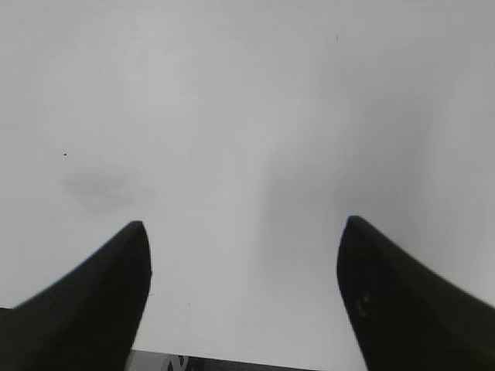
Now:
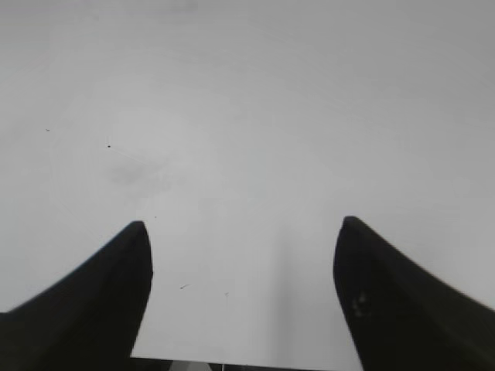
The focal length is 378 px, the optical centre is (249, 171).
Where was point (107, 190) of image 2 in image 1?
[72, 201]
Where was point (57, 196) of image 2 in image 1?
[23, 203]
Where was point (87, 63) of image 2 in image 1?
[37, 56]
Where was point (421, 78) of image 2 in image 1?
[408, 105]
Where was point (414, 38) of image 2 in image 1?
[410, 54]
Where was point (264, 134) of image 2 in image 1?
[234, 154]
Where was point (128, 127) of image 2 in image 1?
[89, 135]
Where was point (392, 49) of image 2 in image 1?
[383, 67]
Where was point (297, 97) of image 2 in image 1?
[272, 116]
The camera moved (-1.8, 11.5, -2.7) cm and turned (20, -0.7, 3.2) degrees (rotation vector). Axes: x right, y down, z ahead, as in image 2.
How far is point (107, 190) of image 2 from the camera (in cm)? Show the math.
In image 1: (72, 201)
Lens distortion: small
With the camera's turn undone = (72, 201) rotated by (-20, 0.7, -3.2) degrees = (66, 354)
Disparity in y = 354 − 190 = 164 px
Pixels from centre = 354 − 171 = 183 px
Depth = (focal length × move down − pixels from centre × move ahead) ÷ disparity = (378 × 11.5 − 183 × (-2.7)) ÷ 164 = (4347 − (-494.1)) ÷ 164 = 4841.1 ÷ 164 = 29.5 cm
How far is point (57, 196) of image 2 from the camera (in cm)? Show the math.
In image 1: (23, 203)
Lens distortion: small
With the camera's turn undone = (23, 203) rotated by (-20, 0.7, -3.2) degrees = (12, 360)
Disparity in y = 360 − 196 = 164 px
Pixels from centre = 360 − 171 = 189 px
Depth = (focal length × move down − pixels from centre × move ahead) ÷ disparity = (378 × 11.5 − 189 × (-2.7)) ÷ 164 = (4347 − (-510.3)) ÷ 164 = 4857.3 ÷ 164 = 29.6 cm
